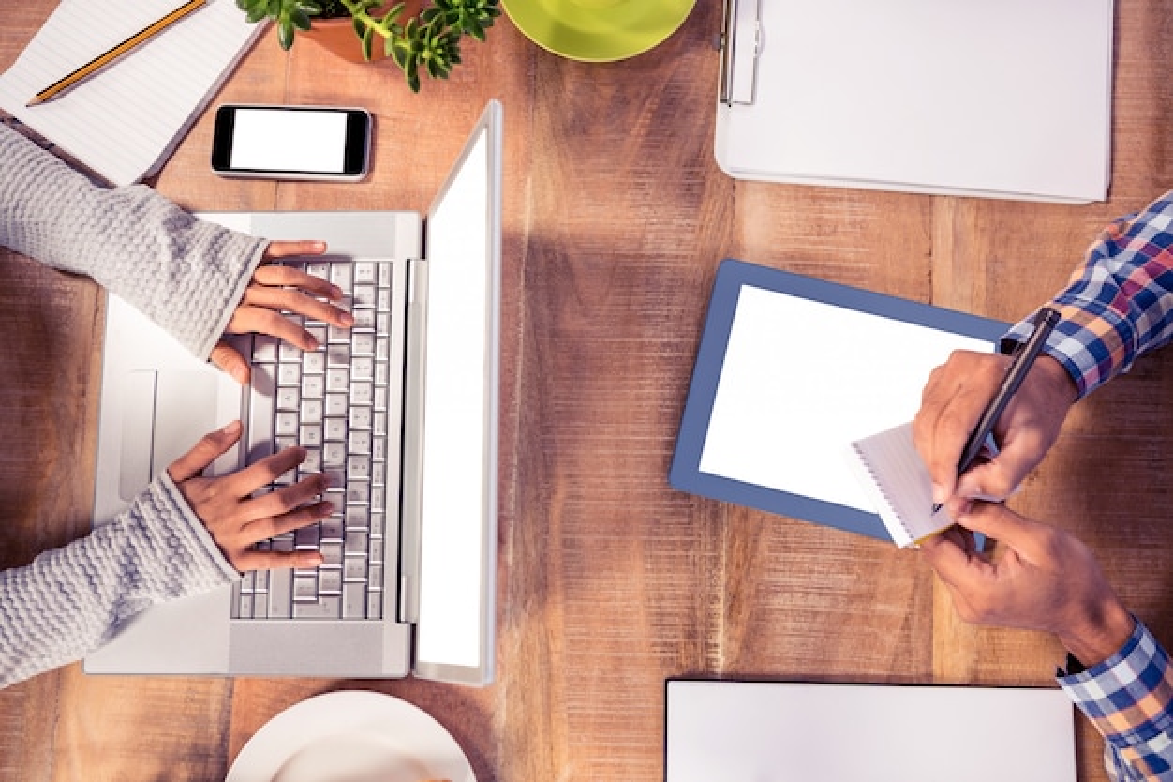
In the real world, how wide is the pen near (1007, 387)? Reply in plain English. Answer: Around 1.0 cm, I'd say.
Set the gripper width for the laptop near (355, 434): how wide is it? Reply in plain English. Answer: I'd estimate 29.8 cm.
What would the laptop keyboard near (336, 449) measure tip to tip? Reply in plain English. Answer: Best guess, 26.2 cm.
Work out how long the pen near (1007, 387) is. Reply in plain English. Answer: It's about 15.2 cm long.
